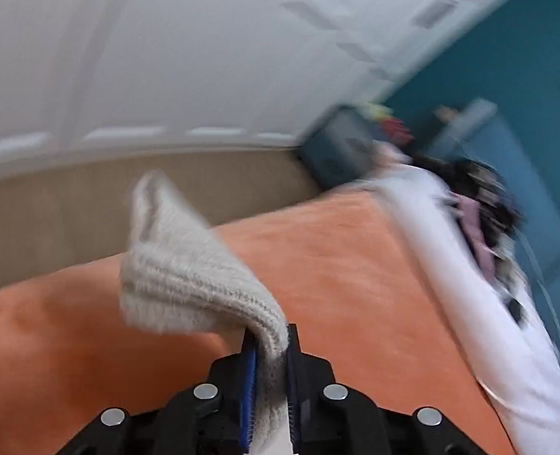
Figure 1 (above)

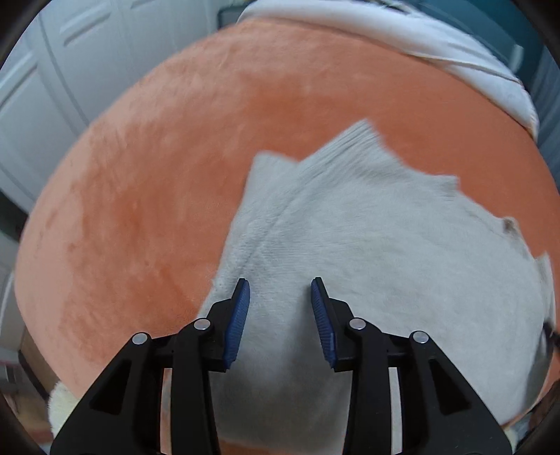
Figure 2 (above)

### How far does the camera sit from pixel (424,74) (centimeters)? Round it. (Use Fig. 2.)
41 cm

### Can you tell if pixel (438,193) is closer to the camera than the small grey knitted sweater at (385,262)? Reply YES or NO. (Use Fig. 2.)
NO

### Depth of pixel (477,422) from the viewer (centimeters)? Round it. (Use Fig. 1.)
55 cm

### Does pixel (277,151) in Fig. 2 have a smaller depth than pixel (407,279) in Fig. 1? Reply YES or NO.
YES

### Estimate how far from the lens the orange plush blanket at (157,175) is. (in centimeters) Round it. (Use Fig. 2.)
20 cm

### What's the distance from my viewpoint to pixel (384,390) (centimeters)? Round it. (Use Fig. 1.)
39 cm

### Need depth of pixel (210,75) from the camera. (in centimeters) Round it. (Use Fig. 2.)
30 cm

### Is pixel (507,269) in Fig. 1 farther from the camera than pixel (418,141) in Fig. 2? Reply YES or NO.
YES

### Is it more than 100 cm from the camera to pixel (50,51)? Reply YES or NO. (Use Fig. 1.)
NO

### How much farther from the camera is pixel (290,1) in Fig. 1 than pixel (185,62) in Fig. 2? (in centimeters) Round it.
42 cm

